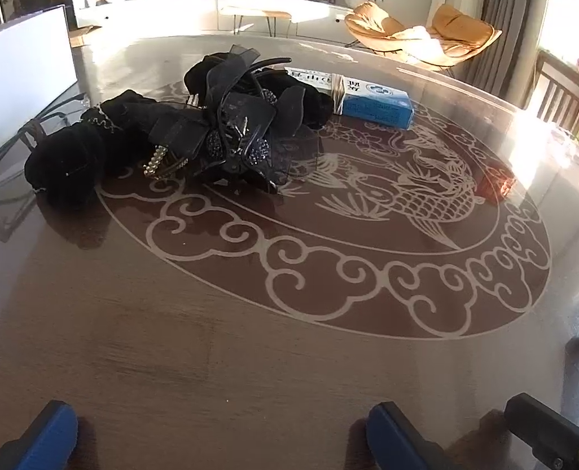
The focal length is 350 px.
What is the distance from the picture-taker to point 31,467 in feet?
0.176

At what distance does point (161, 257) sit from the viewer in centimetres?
14.9

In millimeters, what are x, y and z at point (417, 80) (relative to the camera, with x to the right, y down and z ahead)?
(196, -234, 456)

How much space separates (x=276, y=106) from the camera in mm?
172

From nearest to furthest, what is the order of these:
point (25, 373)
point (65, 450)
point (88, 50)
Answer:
point (65, 450) < point (25, 373) < point (88, 50)

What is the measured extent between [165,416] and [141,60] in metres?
0.428

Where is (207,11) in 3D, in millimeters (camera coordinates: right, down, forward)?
(-512, -1793, 2274)

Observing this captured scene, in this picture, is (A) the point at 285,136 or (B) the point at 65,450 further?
(A) the point at 285,136

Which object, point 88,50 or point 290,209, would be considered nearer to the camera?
point 290,209

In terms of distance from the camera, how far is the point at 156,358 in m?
0.115

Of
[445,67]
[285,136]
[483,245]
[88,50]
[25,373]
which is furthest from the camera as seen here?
[445,67]

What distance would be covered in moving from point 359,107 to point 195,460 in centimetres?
27.6

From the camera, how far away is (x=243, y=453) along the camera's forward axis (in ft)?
0.314

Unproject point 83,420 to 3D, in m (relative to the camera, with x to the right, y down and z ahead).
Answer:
(-0.070, 0.062, 0.092)

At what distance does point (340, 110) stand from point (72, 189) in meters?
0.217

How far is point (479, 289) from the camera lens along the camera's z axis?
0.169 metres

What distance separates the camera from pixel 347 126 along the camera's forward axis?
0.276 m

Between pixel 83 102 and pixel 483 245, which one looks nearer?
pixel 483 245

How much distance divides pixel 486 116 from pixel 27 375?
552mm

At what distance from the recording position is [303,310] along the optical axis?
0.141 meters

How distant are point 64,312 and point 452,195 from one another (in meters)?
0.245

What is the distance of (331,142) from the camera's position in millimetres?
248

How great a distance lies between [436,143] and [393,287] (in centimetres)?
19.3
